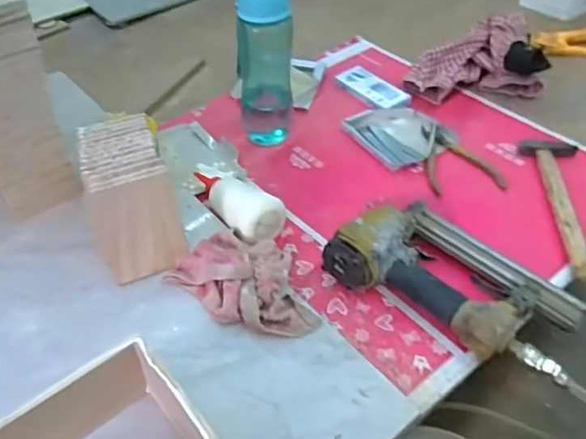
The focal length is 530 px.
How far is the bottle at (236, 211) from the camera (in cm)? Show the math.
Edge pixels: (194, 175), (282, 229)
True span ≈ 13.2 cm
Span in the image = sqrt((282 - 194)^2 + (229 - 175)^2) = 103 px
Distance from the camera = focal length * true span / span in the image = 530 * 13.2 / 103 = 67.9 cm
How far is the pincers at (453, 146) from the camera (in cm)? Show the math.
Edge pixels: (427, 178), (504, 179)
True span ≈ 11.0 cm
Span in the image = sqrt((504 - 427)^2 + (179 - 178)^2) = 77 px
Distance from the camera = focal length * true span / span in the image = 530 * 11.0 / 77 = 75.7 cm
